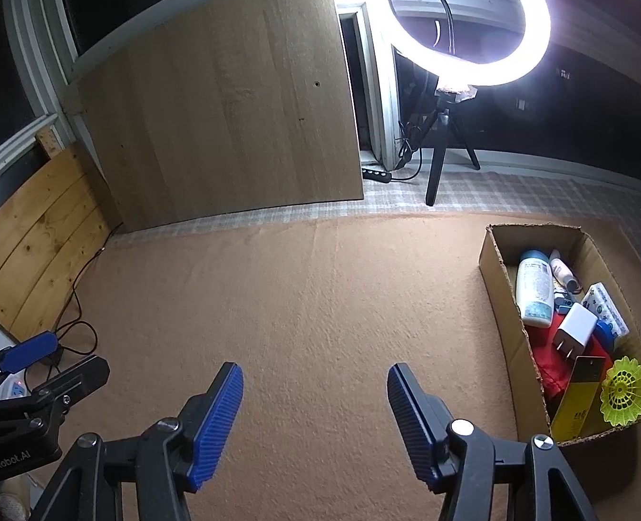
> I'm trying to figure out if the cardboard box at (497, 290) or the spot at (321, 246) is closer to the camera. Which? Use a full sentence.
The cardboard box at (497, 290) and the spot at (321, 246) differ in depth, and the closer of them is the cardboard box at (497, 290).
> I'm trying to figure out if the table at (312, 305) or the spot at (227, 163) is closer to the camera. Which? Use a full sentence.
The table at (312, 305) and the spot at (227, 163) differ in depth, and the closer of them is the table at (312, 305).
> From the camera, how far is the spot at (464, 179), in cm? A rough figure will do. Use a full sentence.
Seen from the camera, the spot at (464, 179) lies at a depth of 51 cm.
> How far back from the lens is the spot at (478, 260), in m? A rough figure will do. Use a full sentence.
The spot at (478, 260) sits 0.36 m from the camera.
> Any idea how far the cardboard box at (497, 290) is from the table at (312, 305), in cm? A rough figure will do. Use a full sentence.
A string stretched from the cardboard box at (497, 290) to the table at (312, 305) would measure 22 cm.
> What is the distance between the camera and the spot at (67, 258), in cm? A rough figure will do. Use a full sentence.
Along the camera's viewing axis, the spot at (67, 258) is 48 cm out.
